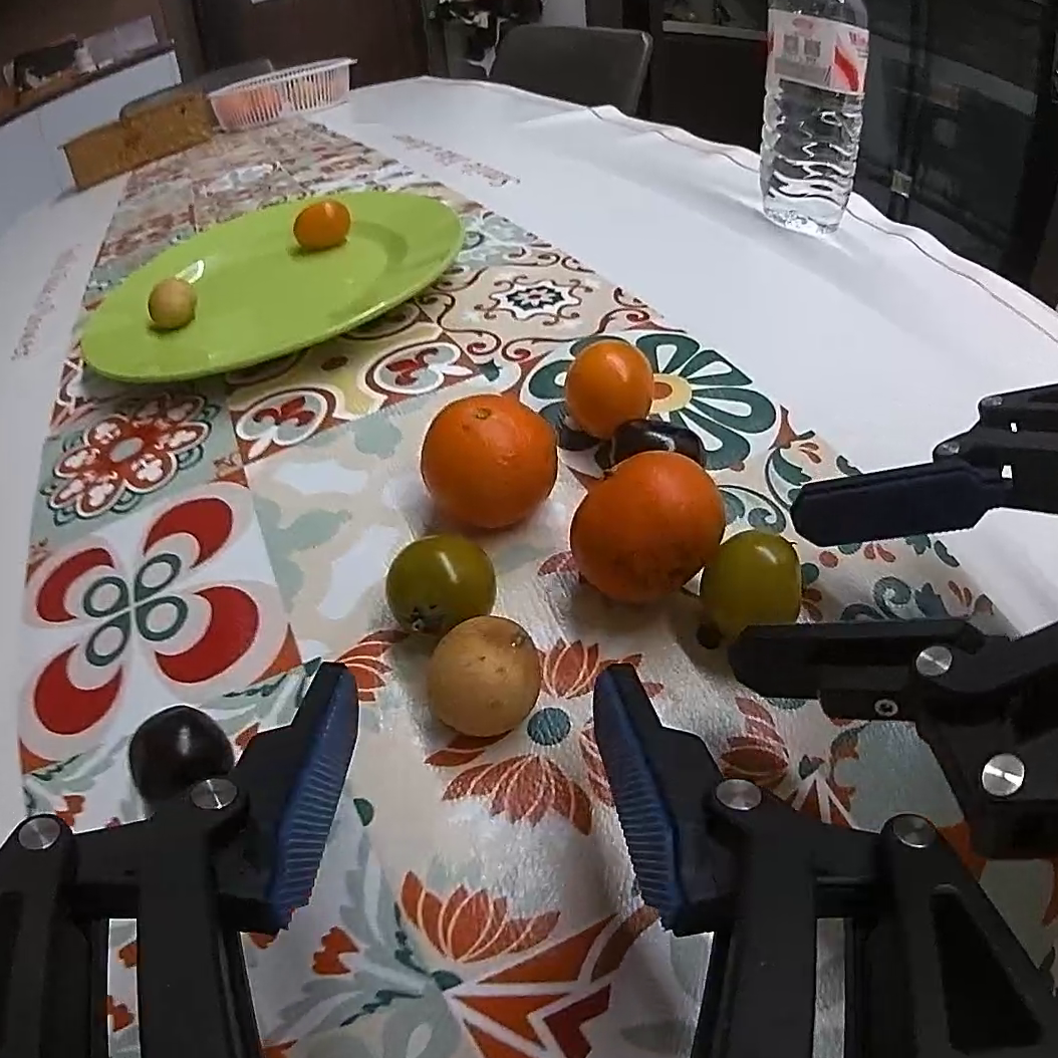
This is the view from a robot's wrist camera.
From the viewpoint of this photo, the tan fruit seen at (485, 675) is 0.12 m away.
